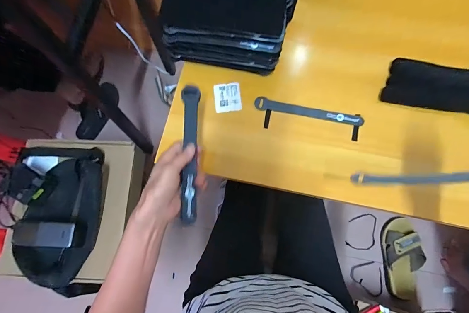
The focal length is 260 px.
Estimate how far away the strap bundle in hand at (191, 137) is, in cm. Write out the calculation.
Edges: (191, 85), (190, 224)
Real size across the line of sight ≈ 19.9 cm
Apparent size = √((191 − 190)² + (224 − 85)²) = 139 px
Distance = focal length × real size / apparent size = 260 × 19.9 / 139 = 37.2 cm
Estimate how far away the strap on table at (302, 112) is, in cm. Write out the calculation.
Edges: (254, 103), (362, 124)
Real size across the line of sight ≈ 20.6 cm
Apparent size = √((362 − 254)² + (124 − 103)²) = 110 px
Distance = focal length × real size / apparent size = 260 × 20.6 / 110 = 48.7 cm
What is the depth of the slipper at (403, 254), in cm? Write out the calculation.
Edges: (398, 217), (409, 300)
Real size across the line of sight ≈ 28.0 cm
Apparent size = √((409 − 398)² + (300 − 217)²) = 84 px
Distance = focal length × real size / apparent size = 260 × 28.0 / 84 = 86.7 cm
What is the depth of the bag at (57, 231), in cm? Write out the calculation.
Edges: (74, 148), (50, 289)
Real size across the line of sight ≈ 32.3 cm
Apparent size = √((74 − 50)² + (289 − 148)²) = 143 px
Distance = focal length × real size / apparent size = 260 × 32.3 / 143 = 58.7 cm
